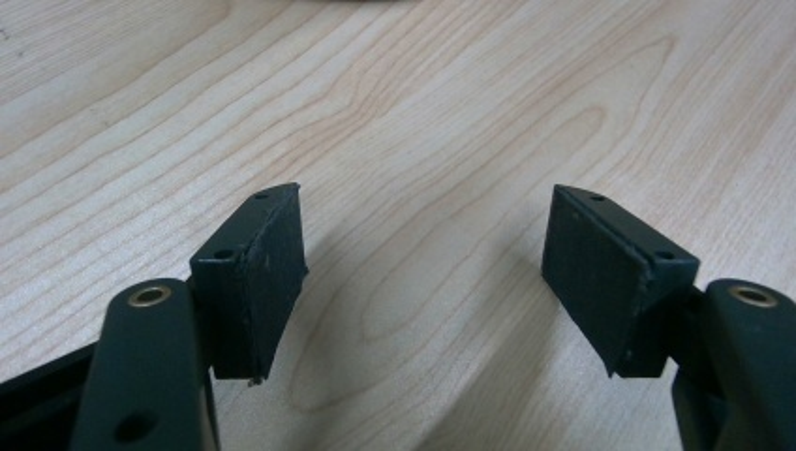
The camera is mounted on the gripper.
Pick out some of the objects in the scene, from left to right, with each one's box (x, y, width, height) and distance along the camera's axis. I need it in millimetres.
- black object: [0, 184, 308, 265], 56 mm
- black object: [543, 186, 253, 263], 73 mm

